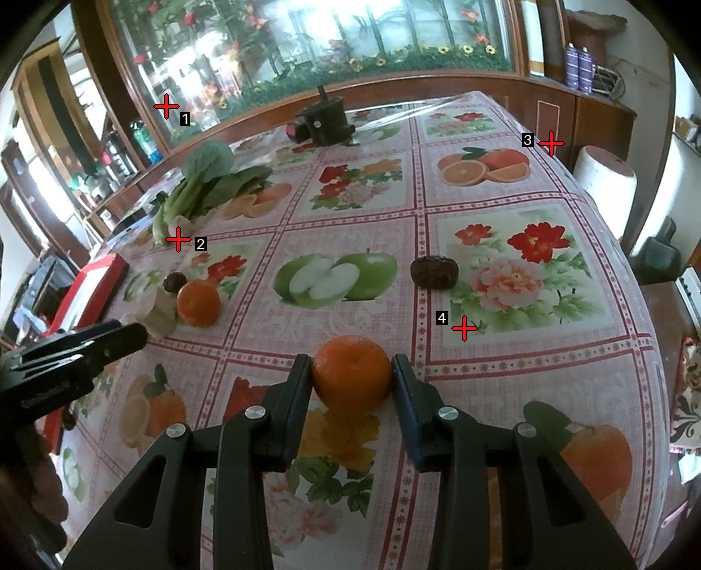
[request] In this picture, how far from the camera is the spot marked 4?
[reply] The camera is 5.0 inches from the spot marked 4.
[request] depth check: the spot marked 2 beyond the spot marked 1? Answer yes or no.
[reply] No.
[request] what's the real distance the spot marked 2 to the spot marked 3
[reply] I'd say 52.6 inches.
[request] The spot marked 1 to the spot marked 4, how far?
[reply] Around 65.7 inches, point to point.
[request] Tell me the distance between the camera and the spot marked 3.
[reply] I'd estimate 30.9 inches.
